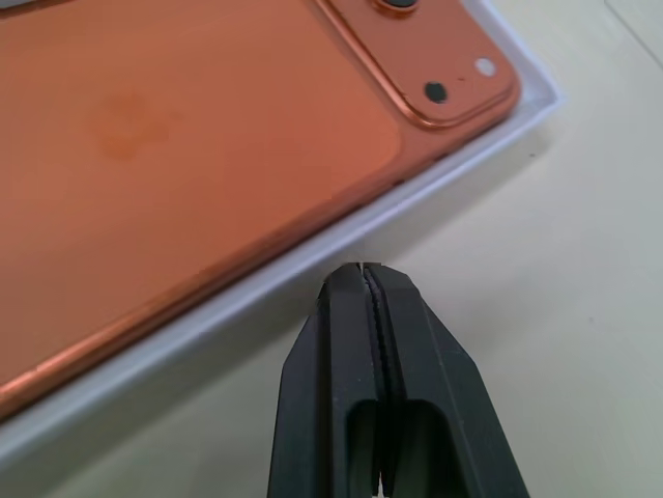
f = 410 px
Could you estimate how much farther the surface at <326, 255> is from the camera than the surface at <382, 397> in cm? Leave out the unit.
3.6

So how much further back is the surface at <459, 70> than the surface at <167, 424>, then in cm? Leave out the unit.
2.5

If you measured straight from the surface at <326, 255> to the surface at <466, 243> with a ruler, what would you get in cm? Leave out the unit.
4.4

